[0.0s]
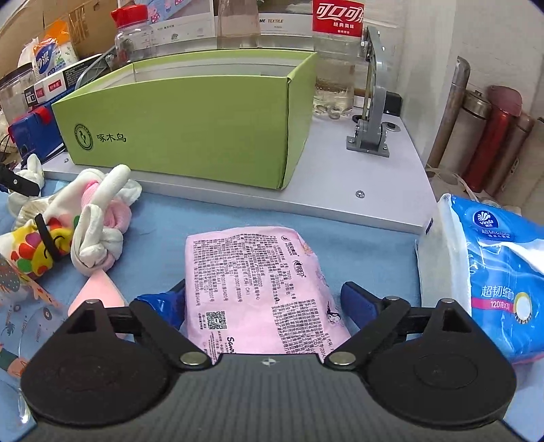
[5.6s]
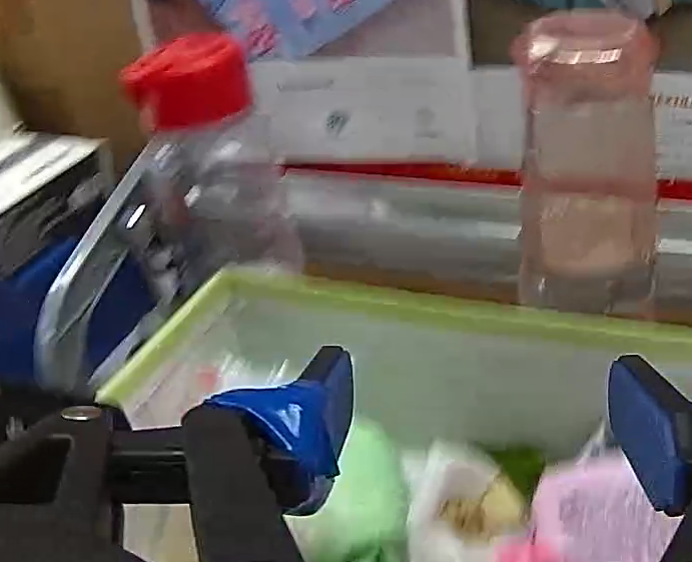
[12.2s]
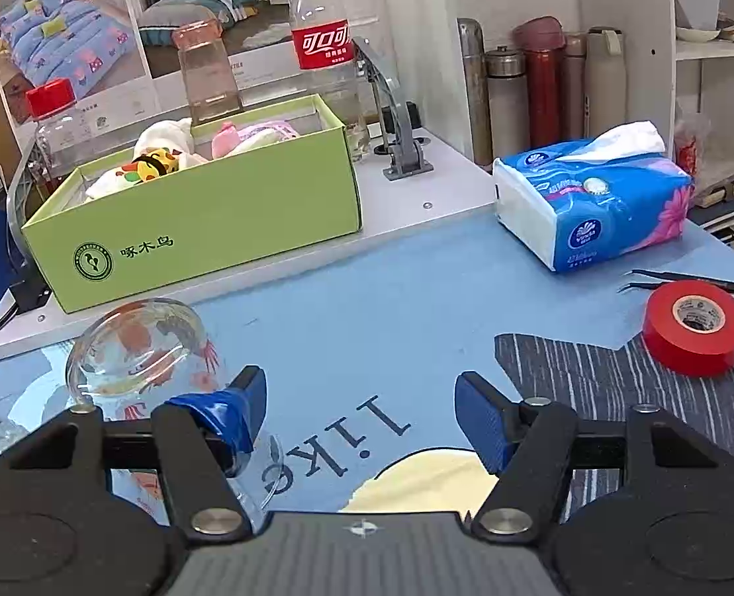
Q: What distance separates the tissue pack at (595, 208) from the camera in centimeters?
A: Roughly 30.0 cm from the viewpoint.
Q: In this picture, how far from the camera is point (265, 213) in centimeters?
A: It's roughly 37.3 cm from the lens.
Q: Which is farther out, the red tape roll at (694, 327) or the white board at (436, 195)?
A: The white board is deeper.
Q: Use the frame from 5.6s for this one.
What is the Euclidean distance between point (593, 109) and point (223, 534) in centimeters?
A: ~21.3 cm
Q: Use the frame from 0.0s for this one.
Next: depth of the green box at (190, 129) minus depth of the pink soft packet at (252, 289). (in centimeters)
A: The gap is 6.3 cm.
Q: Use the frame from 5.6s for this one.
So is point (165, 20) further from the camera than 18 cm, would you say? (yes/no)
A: Yes
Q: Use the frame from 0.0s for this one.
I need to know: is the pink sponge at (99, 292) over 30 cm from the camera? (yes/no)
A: No
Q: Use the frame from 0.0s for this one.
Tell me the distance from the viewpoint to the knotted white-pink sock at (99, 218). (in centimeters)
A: I'd say 13.5 cm.
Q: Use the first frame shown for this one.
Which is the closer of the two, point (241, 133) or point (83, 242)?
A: Point (83, 242) is the nearer one.
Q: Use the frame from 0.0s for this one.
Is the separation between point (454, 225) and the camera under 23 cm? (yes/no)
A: Yes
